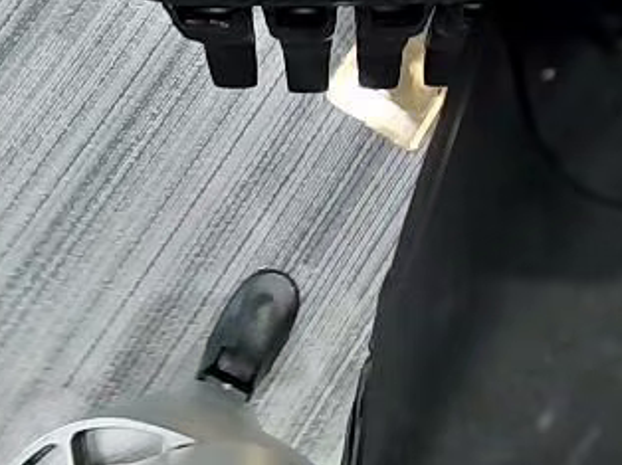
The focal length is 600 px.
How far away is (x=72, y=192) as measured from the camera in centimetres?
60.2

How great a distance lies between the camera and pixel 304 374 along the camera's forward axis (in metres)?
0.61

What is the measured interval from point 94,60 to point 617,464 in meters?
0.62

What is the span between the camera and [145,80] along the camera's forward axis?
60.4 cm

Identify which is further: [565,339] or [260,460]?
[260,460]

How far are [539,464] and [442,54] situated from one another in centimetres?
8.1

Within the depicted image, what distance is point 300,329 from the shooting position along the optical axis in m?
0.61

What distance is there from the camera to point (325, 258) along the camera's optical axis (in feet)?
2.01

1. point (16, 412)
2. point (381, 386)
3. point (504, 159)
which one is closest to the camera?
point (504, 159)

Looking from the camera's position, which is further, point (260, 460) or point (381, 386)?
point (260, 460)

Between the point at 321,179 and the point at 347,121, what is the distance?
0.07 m

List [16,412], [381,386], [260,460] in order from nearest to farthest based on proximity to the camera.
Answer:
[381,386] → [260,460] → [16,412]

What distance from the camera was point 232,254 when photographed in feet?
2.00

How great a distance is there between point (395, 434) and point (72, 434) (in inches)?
7.07

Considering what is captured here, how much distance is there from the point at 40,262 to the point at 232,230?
18.2cm

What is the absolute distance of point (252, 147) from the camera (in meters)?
0.61

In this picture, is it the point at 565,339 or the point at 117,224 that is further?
the point at 117,224

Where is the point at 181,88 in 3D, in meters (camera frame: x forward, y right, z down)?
(0.606, -0.130, -0.147)

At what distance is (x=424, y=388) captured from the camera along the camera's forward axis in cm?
6.6

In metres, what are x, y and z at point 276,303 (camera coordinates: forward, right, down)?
(0.597, -0.032, 0.067)

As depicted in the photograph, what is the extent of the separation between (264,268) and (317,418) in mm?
156

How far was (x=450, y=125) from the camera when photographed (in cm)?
6.0

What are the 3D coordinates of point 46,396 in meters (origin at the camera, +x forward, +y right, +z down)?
(0.601, -0.244, 0.150)
